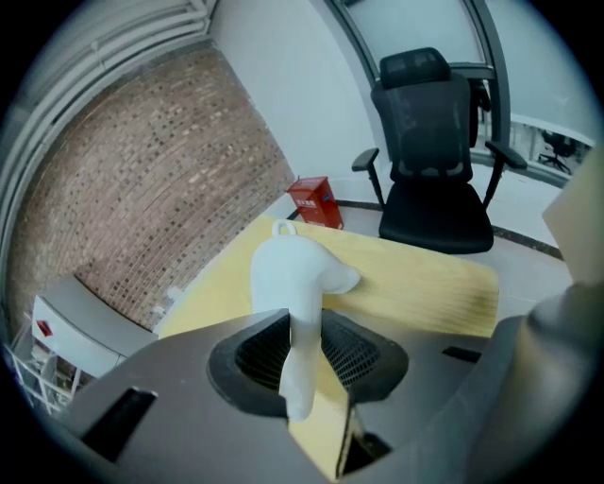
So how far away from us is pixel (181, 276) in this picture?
116.3 cm
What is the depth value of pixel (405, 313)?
13.0 cm
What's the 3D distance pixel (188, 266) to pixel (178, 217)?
49.0 cm
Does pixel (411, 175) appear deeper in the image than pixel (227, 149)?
no
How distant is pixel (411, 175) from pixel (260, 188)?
141.8 cm
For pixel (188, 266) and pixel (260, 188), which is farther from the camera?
pixel (260, 188)
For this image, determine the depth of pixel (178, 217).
105.4 cm
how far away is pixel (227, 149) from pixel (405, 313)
167.7 cm
